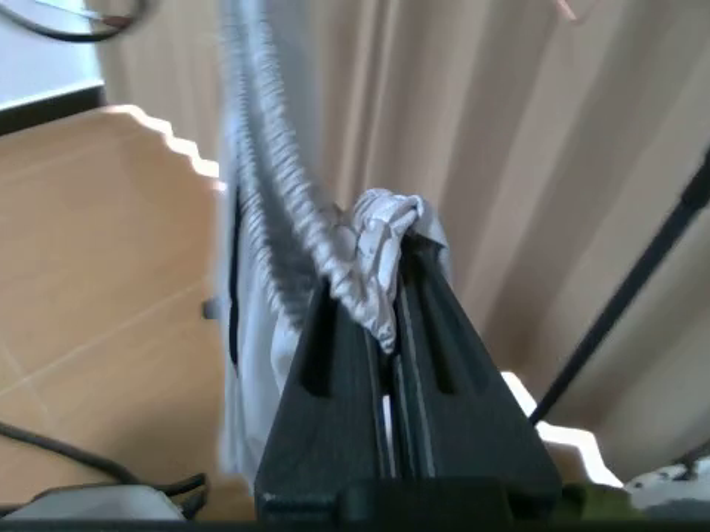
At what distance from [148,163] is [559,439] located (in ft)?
4.811

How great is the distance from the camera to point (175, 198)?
1517 millimetres

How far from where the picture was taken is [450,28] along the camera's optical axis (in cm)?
74.7

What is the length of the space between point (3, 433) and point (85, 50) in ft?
4.645

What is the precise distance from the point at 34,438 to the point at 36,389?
118mm

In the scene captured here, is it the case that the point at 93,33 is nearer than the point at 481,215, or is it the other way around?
the point at 481,215

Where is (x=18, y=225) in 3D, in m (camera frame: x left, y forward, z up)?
(0.996, 1.391, 0.121)

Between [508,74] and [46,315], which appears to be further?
[46,315]

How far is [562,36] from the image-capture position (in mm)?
652

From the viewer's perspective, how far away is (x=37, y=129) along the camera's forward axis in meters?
1.736

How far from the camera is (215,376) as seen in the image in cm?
109.9

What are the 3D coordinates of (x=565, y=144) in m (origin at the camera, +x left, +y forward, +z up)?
(-0.320, 0.737, 0.185)

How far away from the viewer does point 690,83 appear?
1.960 feet

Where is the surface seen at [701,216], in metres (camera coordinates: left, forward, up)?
(-0.468, 0.657, 0.067)

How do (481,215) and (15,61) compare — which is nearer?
(481,215)

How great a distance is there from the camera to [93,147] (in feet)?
5.500

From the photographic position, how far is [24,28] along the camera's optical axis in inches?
61.95

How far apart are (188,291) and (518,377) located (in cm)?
84.2

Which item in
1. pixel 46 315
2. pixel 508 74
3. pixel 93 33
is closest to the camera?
pixel 508 74

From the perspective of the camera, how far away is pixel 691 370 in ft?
2.569

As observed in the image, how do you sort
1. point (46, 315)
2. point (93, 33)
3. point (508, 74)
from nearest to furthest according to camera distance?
point (508, 74) < point (46, 315) < point (93, 33)

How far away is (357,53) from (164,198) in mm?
893

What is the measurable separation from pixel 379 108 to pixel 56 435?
3.043ft
